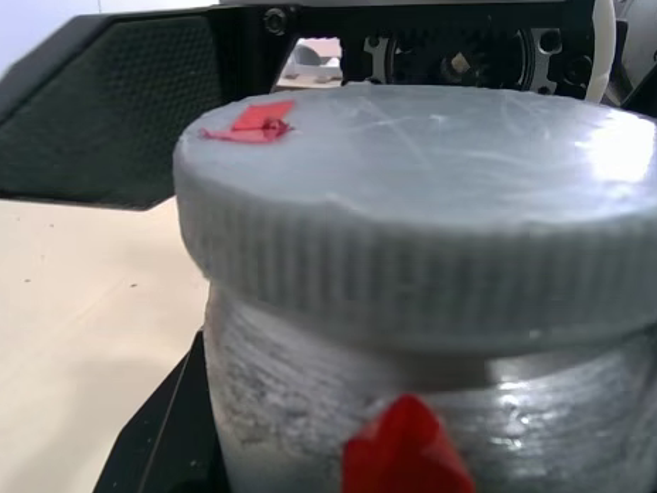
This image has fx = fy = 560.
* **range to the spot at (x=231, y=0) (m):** 0.11
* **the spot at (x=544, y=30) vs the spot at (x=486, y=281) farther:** spot at (x=544, y=30)
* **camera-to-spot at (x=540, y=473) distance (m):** 0.05
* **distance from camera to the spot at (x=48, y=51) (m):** 0.07
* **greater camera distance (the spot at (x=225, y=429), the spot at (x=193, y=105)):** spot at (x=193, y=105)
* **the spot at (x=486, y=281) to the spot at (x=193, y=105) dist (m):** 0.06
